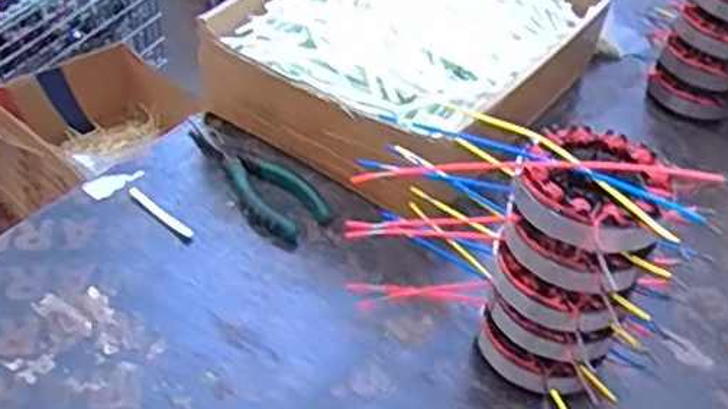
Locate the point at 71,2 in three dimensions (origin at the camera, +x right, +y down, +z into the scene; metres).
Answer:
(-0.457, -0.317, 1.319)

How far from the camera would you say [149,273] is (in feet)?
1.987

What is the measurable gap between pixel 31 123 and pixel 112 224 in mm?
708

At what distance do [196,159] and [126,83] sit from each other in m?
0.638

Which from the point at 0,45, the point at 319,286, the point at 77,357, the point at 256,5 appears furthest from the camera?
the point at 0,45

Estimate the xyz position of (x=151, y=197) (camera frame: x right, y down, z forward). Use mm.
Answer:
(-166, -6, 662)

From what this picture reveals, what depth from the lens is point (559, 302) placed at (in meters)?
0.497

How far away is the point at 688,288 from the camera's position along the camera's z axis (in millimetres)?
653

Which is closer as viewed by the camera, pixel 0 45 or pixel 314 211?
pixel 314 211

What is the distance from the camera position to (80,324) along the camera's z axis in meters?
0.564

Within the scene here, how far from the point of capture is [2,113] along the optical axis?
4.002ft

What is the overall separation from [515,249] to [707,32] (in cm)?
36.9

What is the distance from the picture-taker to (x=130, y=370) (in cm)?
54.0

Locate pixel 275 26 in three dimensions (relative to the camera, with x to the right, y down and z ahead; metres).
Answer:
(-0.075, -0.150, 0.715)

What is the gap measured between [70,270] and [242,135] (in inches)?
7.53

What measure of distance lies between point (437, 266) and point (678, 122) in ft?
1.041

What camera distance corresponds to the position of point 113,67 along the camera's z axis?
1272mm

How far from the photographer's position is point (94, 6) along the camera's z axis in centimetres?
135.7

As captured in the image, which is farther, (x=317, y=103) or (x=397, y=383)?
(x=317, y=103)

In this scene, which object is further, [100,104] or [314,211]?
[100,104]

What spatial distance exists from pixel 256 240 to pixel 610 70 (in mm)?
422

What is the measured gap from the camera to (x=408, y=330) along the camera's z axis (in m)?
0.589

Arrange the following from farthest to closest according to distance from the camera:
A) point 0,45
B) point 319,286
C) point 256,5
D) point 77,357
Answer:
1. point 0,45
2. point 256,5
3. point 319,286
4. point 77,357
